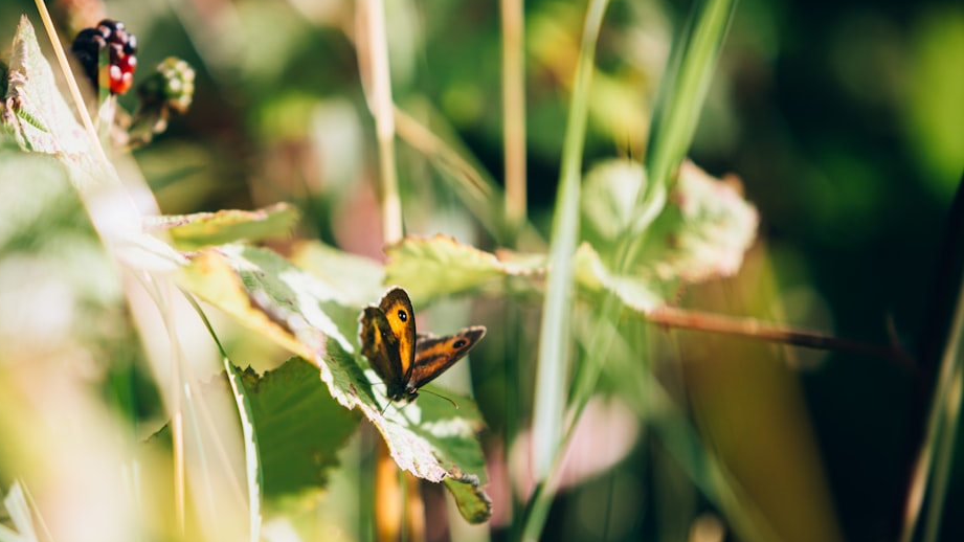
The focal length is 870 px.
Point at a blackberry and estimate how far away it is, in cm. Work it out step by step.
Pixel: (115, 57)
Edge pixels: (92, 27), (127, 91)
Span in pixels = √((127 - 92)² + (91 - 27)²) = 73 px
True span ≈ 1.7 cm
Depth = focal length × true span / span in pixels = 870 × 1.7 / 73 = 20.3 cm
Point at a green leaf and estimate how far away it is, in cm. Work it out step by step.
Pixel: (337, 355)
Edge pixels: (208, 248), (479, 476)
Span in pixels = √((479 - 208)² + (476 - 248)²) = 354 px
True span ≈ 7.7 cm
Depth = focal length × true span / span in pixels = 870 × 7.7 / 354 = 18.9 cm
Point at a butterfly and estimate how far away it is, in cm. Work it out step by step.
Pixel: (408, 345)
Edge pixels: (359, 323), (452, 364)
Span in pixels = √((452 - 359)² + (364 - 323)²) = 102 px
True span ≈ 2.4 cm
Depth = focal length × true span / span in pixels = 870 × 2.4 / 102 = 20.5 cm
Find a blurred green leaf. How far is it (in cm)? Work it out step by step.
Pixel: (226, 226)
Edge pixels: (144, 228), (299, 219)
Span in pixels = √((299 - 144)² + (228 - 219)²) = 155 px
True span ≈ 3.8 cm
Depth = focal length × true span / span in pixels = 870 × 3.8 / 155 = 21.3 cm
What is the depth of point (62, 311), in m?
0.26
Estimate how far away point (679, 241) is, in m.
0.25
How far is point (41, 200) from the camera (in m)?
0.21
